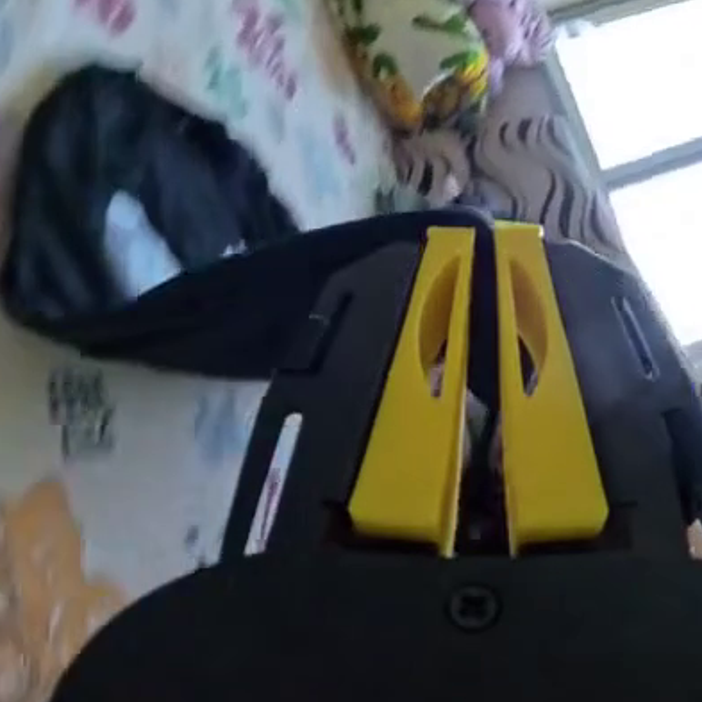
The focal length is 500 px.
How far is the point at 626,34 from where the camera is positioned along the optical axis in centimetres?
161.3

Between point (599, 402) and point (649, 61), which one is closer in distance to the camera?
point (599, 402)

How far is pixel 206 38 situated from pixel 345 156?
485 mm

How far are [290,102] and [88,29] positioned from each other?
477 mm

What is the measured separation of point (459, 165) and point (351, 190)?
512mm

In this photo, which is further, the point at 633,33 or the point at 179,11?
the point at 633,33

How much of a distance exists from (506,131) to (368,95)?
1.510 ft

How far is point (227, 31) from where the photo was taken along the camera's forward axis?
707 millimetres

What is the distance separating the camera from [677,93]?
155.5 cm

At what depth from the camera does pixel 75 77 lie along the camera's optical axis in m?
0.43

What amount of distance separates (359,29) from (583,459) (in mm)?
1430

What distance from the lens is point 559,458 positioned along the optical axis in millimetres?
70

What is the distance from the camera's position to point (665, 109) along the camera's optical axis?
1588 millimetres

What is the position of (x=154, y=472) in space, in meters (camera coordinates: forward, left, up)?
(0.476, 0.188, -0.120)

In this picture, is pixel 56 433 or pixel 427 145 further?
pixel 427 145

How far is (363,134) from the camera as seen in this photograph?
124.4cm

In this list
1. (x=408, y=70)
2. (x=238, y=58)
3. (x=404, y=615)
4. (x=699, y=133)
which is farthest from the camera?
(x=699, y=133)

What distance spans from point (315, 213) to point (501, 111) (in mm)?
957

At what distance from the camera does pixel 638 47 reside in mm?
1600

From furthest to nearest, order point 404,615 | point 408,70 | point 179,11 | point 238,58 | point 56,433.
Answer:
1. point 408,70
2. point 238,58
3. point 179,11
4. point 56,433
5. point 404,615

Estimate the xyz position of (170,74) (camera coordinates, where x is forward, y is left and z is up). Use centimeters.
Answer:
(57.9, 25.4, 33.7)

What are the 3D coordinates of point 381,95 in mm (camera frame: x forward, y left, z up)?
(1311, -63, 719)

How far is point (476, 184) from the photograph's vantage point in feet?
4.66
